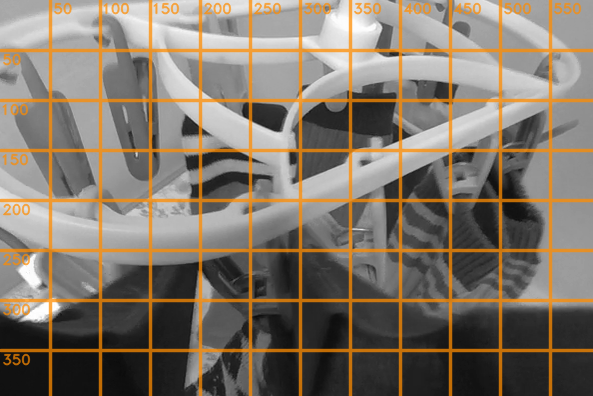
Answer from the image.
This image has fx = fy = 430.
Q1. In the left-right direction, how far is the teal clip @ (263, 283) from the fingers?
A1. right by 6 millimeters

